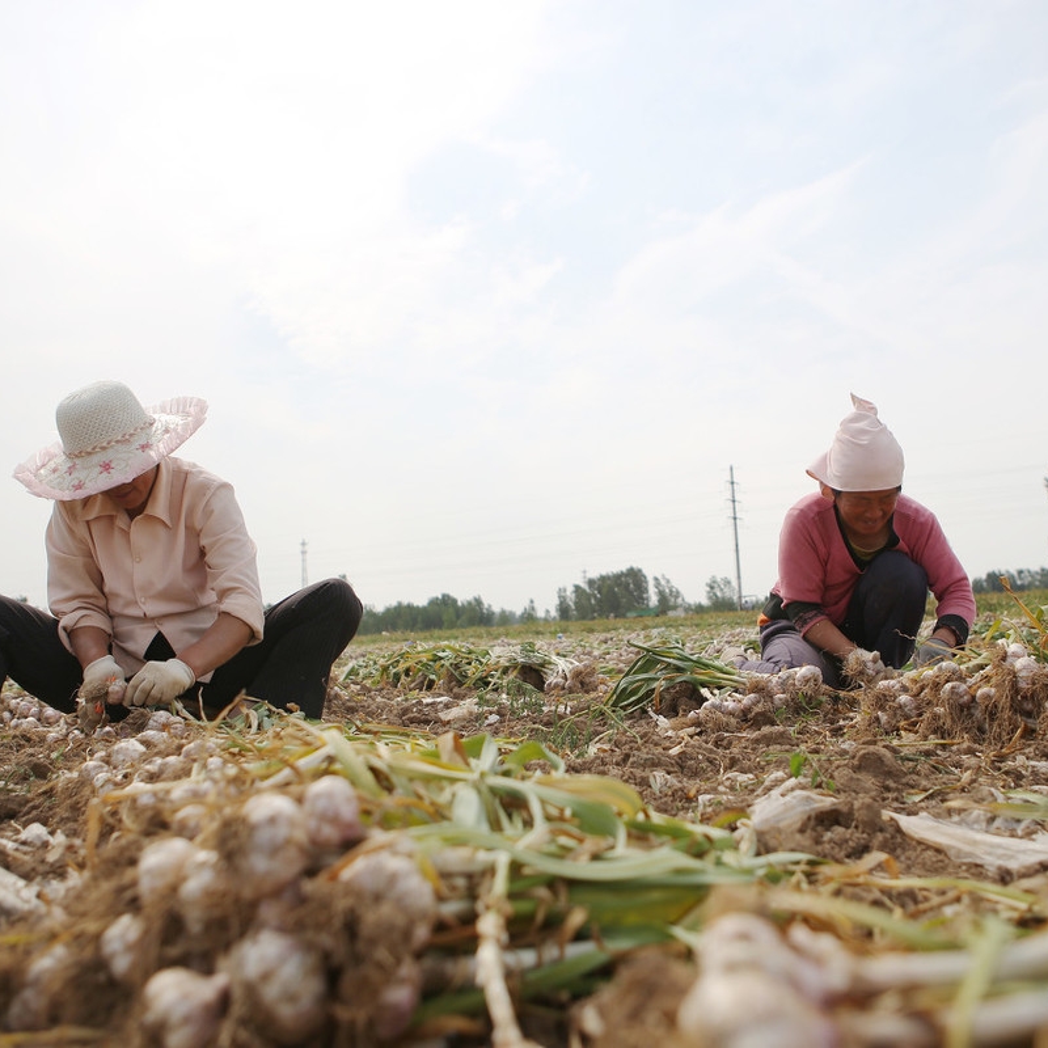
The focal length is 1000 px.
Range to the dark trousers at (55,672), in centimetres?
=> 213.8
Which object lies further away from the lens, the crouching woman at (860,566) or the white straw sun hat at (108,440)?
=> crouching woman
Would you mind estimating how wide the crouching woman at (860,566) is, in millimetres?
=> 484
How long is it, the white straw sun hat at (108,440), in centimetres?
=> 40.7
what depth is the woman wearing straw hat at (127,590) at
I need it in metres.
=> 2.153
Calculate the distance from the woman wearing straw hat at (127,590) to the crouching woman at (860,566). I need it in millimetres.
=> 1761
